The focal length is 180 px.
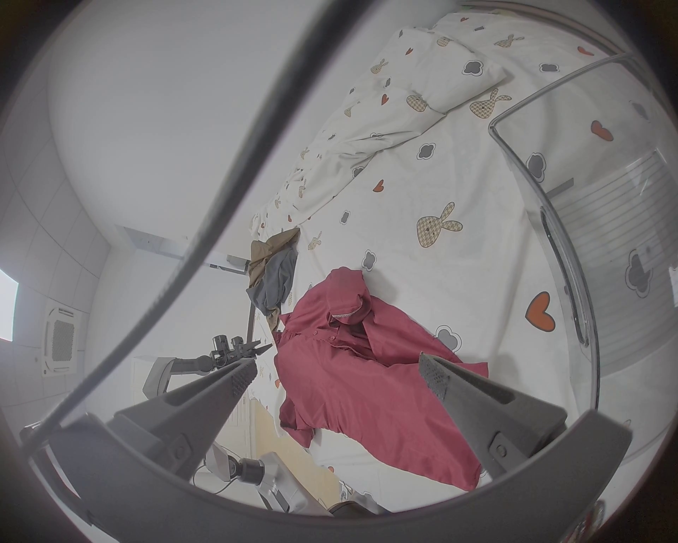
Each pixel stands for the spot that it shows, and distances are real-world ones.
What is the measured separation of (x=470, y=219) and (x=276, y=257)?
2.320ft

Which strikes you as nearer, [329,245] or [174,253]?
[329,245]

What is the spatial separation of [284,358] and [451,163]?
64.0 cm

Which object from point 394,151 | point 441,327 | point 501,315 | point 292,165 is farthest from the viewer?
point 292,165

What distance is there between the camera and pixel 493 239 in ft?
0.643

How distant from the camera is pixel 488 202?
20.5 centimetres

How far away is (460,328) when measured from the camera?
0.699 ft

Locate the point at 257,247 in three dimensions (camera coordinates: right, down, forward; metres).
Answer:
(-0.399, -0.122, 0.845)

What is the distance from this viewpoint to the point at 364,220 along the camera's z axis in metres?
0.447

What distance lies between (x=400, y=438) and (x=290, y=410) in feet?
1.223

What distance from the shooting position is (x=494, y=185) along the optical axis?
0.198m

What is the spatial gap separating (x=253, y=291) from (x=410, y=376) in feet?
2.452

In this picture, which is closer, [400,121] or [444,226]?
[444,226]

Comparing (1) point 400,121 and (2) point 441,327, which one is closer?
(2) point 441,327

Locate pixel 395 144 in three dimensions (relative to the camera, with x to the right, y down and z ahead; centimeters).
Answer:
(14.1, -31.9, 38.8)

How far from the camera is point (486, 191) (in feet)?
0.683

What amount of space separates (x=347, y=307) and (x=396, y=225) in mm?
189

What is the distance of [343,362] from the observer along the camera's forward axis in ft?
0.952

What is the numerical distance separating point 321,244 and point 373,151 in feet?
1.090

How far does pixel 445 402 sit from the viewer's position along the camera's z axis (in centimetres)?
6.7

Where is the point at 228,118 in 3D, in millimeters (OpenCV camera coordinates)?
(-615, -858, 730)

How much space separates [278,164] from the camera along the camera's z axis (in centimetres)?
105.7

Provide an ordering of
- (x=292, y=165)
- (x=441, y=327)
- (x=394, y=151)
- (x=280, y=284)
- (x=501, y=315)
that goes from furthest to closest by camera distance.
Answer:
(x=292, y=165) > (x=280, y=284) > (x=394, y=151) > (x=441, y=327) > (x=501, y=315)
